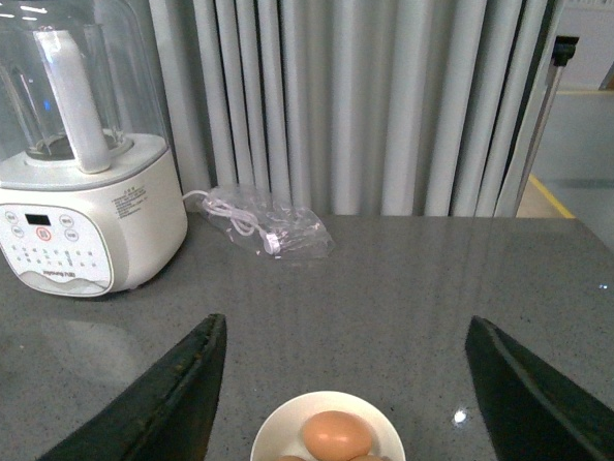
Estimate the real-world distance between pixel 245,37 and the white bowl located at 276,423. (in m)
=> 0.511
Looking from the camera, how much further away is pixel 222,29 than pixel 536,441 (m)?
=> 0.516
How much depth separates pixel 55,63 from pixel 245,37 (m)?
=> 0.165
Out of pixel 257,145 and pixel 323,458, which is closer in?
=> pixel 323,458
